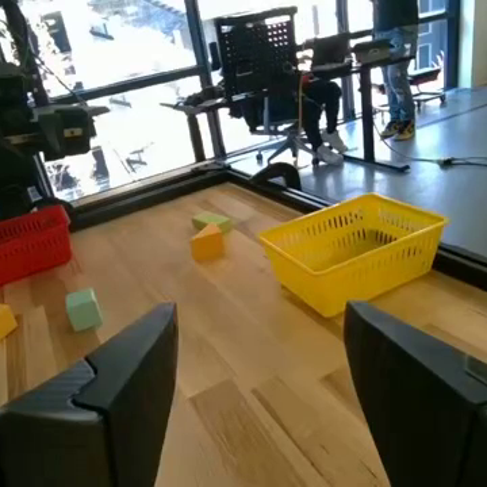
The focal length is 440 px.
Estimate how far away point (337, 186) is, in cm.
315.9
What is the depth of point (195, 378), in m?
0.368
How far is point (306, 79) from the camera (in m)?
2.859
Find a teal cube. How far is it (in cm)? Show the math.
Pixel: (83, 306)
Opposite edges: (78, 291), (87, 328)
Span in the image = √((87 - 78)² + (328 - 291)²) = 38 px
Actual span ≈ 4.0 cm
Depth = focal length · actual span / span in the image = 440 · 4.0 / 38 = 46.3 cm
